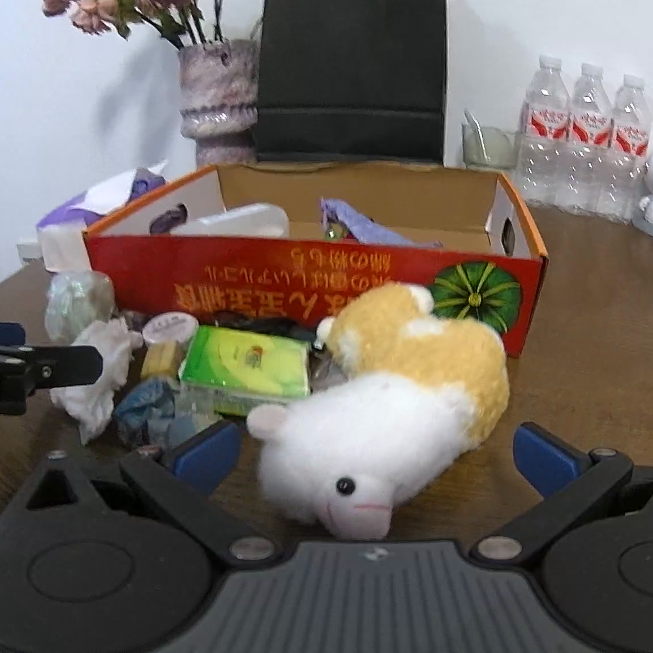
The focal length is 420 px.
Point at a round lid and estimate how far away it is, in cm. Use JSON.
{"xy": [170, 327], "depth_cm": 26.6}
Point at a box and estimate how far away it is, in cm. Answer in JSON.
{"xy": [488, 271], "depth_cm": 23.1}
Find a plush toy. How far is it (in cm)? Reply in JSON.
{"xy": [349, 452], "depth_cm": 14.3}
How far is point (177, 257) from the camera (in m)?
0.26
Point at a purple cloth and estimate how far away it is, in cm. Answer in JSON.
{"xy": [145, 181], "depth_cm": 37.8}
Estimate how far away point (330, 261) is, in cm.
24.2
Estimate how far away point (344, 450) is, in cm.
14.3
